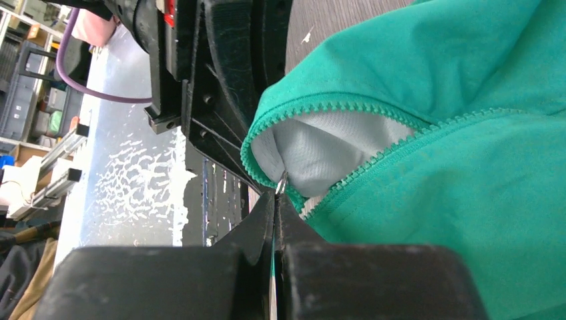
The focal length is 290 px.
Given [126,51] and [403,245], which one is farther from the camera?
[126,51]

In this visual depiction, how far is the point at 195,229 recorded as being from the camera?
0.356m

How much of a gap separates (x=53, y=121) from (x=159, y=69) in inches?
155.96

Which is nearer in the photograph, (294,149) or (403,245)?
(403,245)

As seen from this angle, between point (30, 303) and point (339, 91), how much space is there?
1054 millimetres

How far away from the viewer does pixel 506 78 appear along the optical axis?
0.578 feet

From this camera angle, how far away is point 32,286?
0.790m

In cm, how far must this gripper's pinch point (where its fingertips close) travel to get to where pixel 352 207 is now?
4.0

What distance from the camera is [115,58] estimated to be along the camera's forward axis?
28.07 inches

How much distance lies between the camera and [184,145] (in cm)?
41.7

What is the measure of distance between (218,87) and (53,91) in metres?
4.152

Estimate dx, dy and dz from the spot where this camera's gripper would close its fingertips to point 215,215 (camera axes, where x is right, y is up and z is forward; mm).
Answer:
(-73, -44, 193)

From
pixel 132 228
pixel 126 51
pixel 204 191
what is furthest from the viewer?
pixel 126 51

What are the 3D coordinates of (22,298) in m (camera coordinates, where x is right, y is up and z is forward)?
(-0.706, -0.370, 0.785)

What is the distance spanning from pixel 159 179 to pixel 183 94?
0.303 m

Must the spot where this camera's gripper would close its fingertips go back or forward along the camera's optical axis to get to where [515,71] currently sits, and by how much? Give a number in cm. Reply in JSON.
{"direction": "forward", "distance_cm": 2.6}

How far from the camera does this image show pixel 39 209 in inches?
30.83

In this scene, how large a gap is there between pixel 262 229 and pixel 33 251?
1.048 meters

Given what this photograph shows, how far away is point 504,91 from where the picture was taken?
0.576 feet

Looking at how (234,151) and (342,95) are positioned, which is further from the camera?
(234,151)

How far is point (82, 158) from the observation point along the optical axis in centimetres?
68.0

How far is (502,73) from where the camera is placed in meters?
0.177

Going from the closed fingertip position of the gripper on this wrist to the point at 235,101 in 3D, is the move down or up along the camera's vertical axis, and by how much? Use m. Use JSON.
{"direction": "up", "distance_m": 0.050}

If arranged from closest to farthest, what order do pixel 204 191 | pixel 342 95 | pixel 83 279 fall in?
pixel 83 279 < pixel 342 95 < pixel 204 191

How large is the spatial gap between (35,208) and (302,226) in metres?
0.960

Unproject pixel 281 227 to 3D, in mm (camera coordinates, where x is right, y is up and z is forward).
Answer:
(1, -21, 95)

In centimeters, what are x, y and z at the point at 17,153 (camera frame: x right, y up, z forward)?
(-257.0, 9.7, 279.4)
